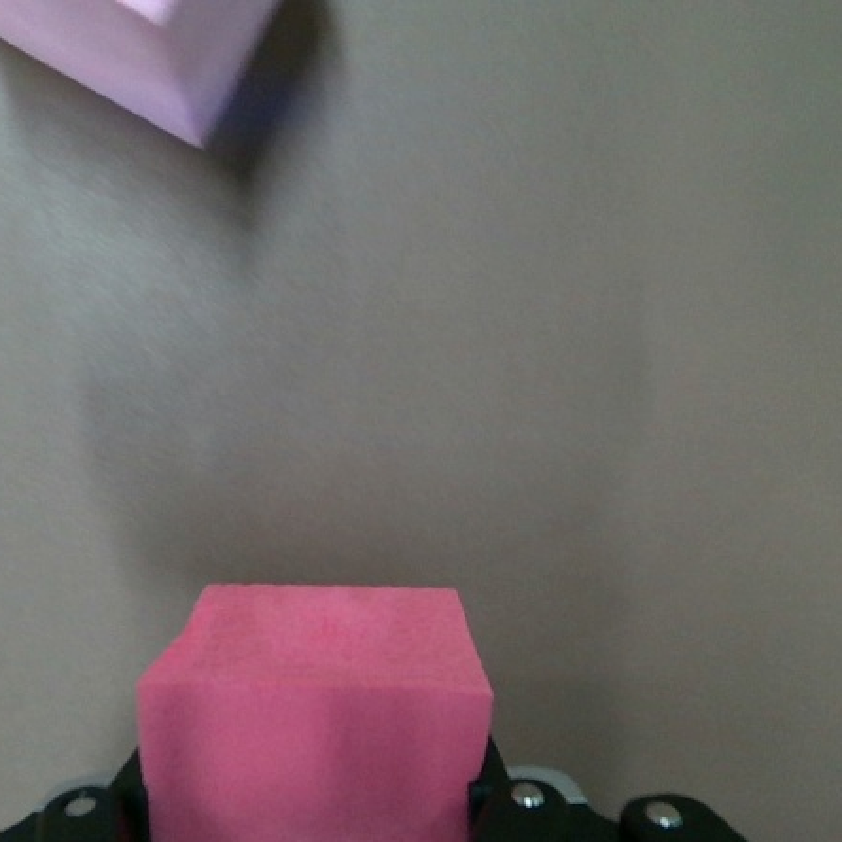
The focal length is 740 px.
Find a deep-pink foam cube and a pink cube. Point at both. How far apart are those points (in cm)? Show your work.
Deep-pink foam cube: at (315, 718), depth: about 11.6 cm
Pink cube: at (167, 57), depth: about 13.5 cm
Gap in the image plane: about 12.0 cm
Depth gap = 13.5 - 11.6 = 1.9 cm
Straight-line distance = sqrt(gap in the image plane^2 + depth gap^2) = sqrt(12.0^2 + 1.9^2) = 12.1 cm
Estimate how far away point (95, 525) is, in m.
0.186
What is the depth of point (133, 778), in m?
0.123
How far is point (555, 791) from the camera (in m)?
0.114
